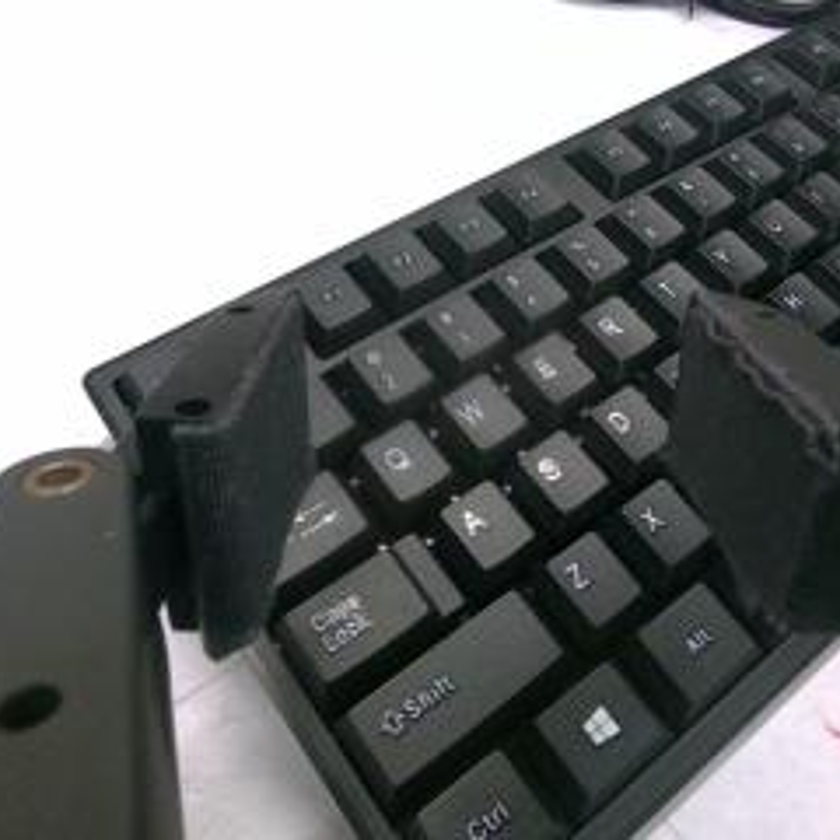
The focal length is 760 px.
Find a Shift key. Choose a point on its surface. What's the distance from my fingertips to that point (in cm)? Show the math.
Where the fingertips would meet: pixel (475, 386), depth ≈ 10.8 cm
Shift key: pixel (428, 722), depth ≈ 12.2 cm
Forward = object depth - fingertip depth = 12.2 - 10.8 = 1.4 cm
Right of the fingertips ≈ -0.7 cm
Down from the fingertips ≈ 5.3 cm
Straight-line distance = sqrt(forward^2 + right^2 + down^2) = sqrt(1.4^2 + (-0.7)^2 + 5.3^2) = 5.5 cm
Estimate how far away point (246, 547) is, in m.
0.083
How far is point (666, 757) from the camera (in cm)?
12.7
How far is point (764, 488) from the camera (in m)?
0.087
